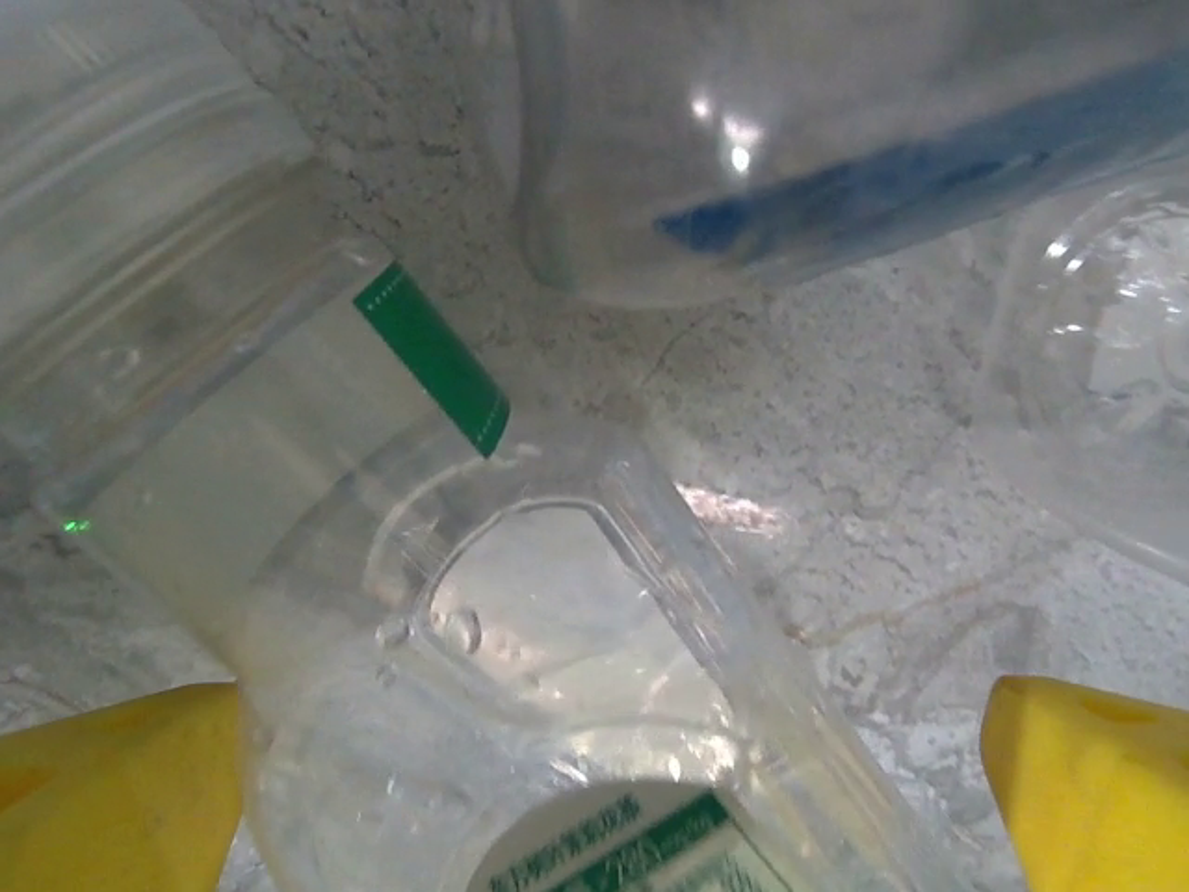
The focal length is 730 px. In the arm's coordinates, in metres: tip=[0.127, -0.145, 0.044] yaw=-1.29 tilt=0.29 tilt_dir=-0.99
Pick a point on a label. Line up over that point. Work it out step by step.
Label: at (394, 305)
Spot straight below the gripper: (572, 619)
Gap right in the image ≈ -0.021 m
Gap up in the image ≈ 0.050 m
Image right, in the arm's axes = (cos(yaw), sin(yaw)) = (cos(-1.29), sin(-1.29)) = (0.277, -0.961)
Image up, in the arm's axes = (-sin(yaw), cos(yaw)) = (0.961, 0.277)
Move = gap right × image right + gap up × image up = -0.021 × (0.277, -0.961) + 0.050 × (0.961, 0.277) = (0.042, 0.034) m
Goal = tip + move = (0.127, -0.145) + (0.042, 0.034) = (0.169, -0.111) m
Distance to move = √(0.042² + 0.034²) = 0.054 m
Lined up before moving (within 0.02 m)? 0.054 ≥ 0.02, so no
